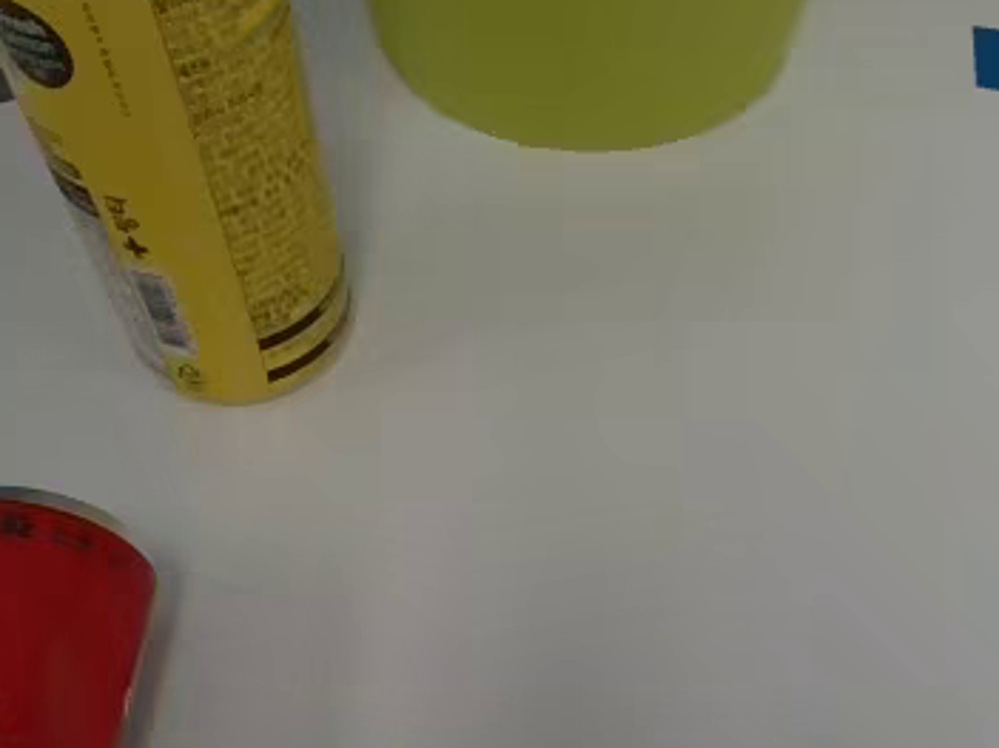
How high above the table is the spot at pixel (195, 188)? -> Approx. 80 millimeters.
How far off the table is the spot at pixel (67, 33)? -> Approx. 121 millimeters.
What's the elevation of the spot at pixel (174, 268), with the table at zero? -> Approx. 58 millimeters.
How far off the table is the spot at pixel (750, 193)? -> Approx. 0 millimeters.
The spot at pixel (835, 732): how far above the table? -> Approx. 0 millimeters.
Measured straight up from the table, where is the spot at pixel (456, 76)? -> Approx. 19 millimeters.
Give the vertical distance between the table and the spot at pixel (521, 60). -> Approx. 34 millimeters.
